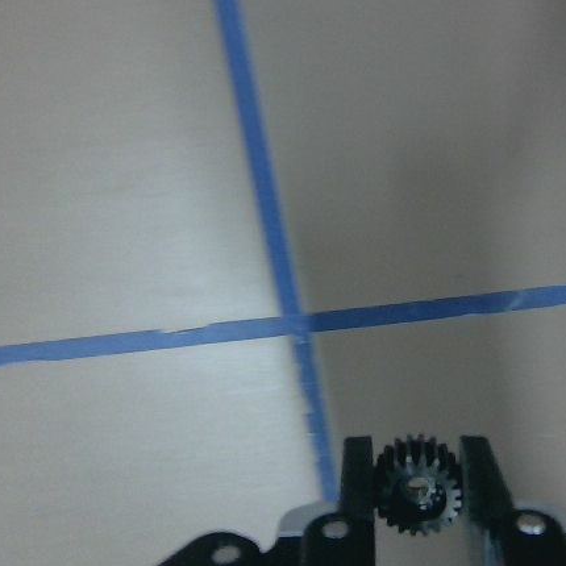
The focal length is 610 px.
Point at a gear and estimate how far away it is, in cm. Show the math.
Position in the image: (419, 488)
Edge pixels: (375, 484), (458, 484)
Apparent span = 458 − 375 = 83 px
True span ≈ 1.9 cm
Distance = focal length × true span ÷ apparent span = 610 × 1.9 ÷ 83 = 14.0 cm
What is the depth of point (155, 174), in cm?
29.4
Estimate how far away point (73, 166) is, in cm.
29.3
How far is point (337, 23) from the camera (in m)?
0.272
